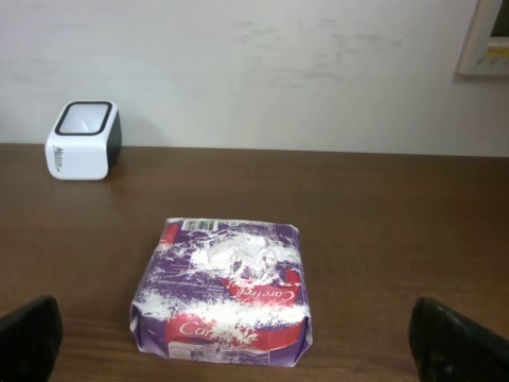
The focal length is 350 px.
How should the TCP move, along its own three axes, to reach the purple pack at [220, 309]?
Left by 0.8 cm; down by 10.5 cm; forward by 11.2 cm
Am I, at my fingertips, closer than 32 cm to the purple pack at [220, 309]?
Yes
